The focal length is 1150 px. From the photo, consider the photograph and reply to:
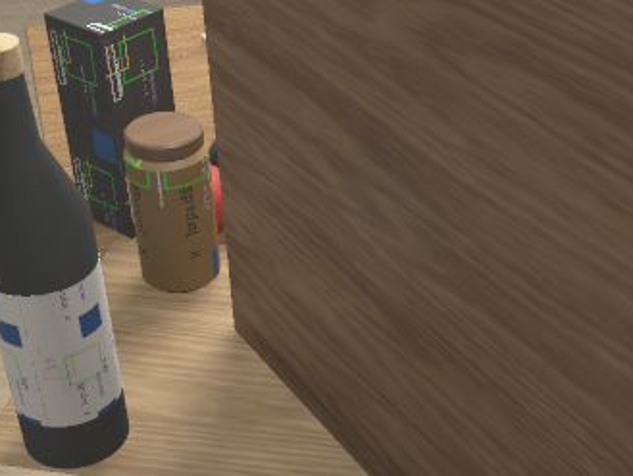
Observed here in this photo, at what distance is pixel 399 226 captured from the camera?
0.649 meters

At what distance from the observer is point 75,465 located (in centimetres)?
80.9

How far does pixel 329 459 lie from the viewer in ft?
2.654

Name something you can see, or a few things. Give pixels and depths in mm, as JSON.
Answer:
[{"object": "jar", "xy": [172, 201], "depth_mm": 933}, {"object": "bottle", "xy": [41, 274], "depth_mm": 723}]

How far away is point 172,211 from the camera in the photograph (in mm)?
937

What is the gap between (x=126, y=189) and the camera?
1.035 metres

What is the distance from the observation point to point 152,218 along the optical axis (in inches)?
37.16
